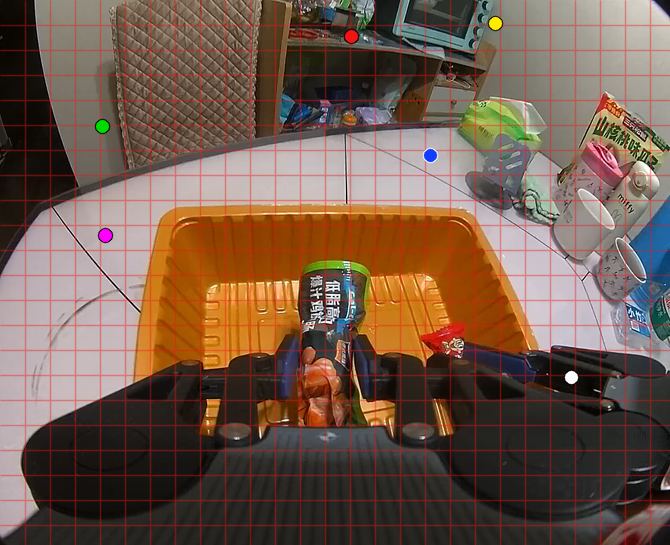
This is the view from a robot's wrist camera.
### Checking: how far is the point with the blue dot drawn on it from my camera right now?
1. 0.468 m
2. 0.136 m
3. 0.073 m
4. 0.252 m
1

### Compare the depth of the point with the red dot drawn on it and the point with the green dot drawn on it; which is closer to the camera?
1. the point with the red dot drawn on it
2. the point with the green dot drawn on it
1

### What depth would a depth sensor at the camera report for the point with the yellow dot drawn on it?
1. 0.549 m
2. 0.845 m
2

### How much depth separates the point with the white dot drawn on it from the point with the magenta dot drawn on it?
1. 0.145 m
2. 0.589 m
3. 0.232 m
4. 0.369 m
1

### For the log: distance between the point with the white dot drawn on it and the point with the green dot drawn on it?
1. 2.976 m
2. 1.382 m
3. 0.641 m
2

